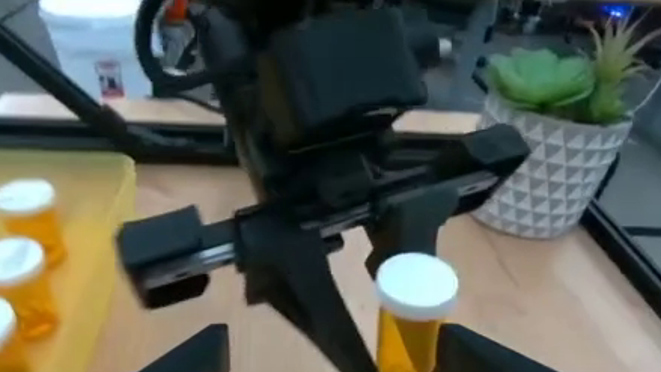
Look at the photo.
**Question:** If the end effector wanted to touch the bottle near (413, 347), how should it shift along each of its own axes, in centimetres?
**Answer:** 3.2 cm to the right, 3.0 cm down and 4.8 cm forward to reach the bottle near (413, 347).

